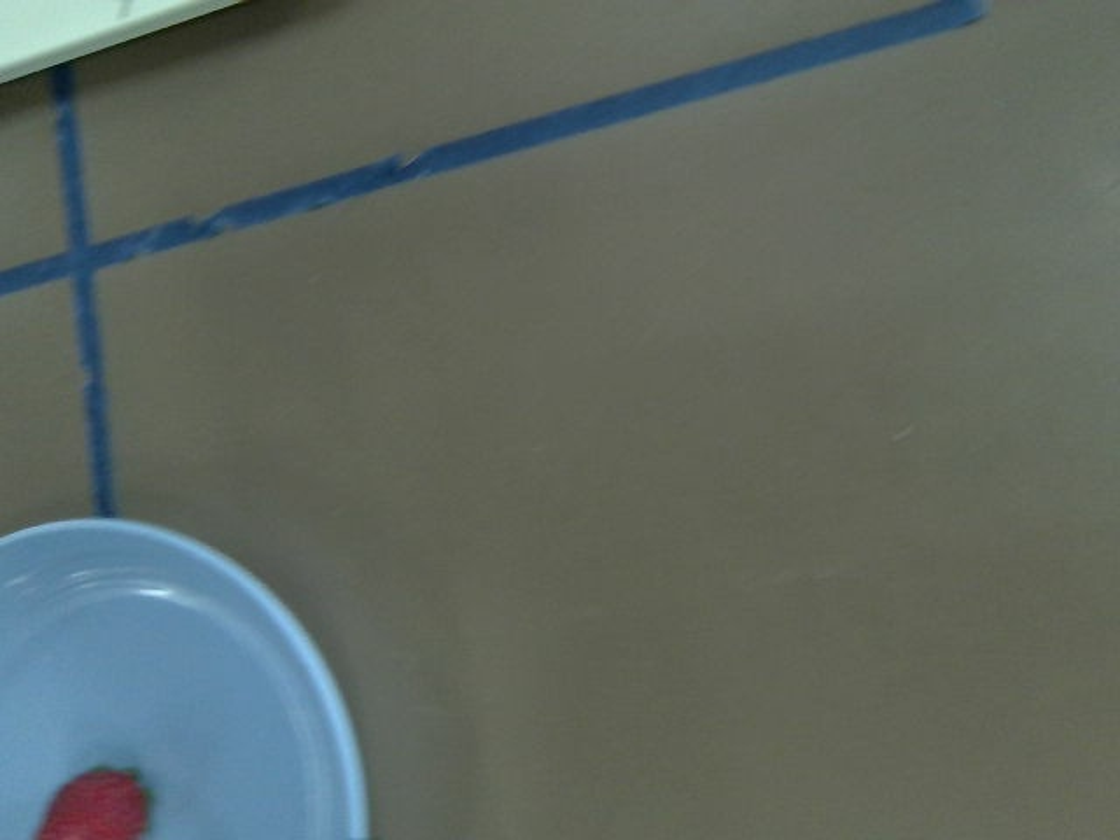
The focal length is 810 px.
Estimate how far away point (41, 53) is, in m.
0.303
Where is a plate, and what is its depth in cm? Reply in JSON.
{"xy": [193, 665], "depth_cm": 28.3}
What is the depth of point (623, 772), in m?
0.257
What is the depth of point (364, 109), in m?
0.291
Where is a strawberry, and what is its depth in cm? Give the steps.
Position in the image: (95, 812)
Opposite edges: (51, 804), (149, 804)
Size in the image = 149 - 51 = 98 px
Actual size ≈ 3.2 cm
Depth = focal length × actual size / size in the image = 810 × 3.2 / 98 = 26.4 cm
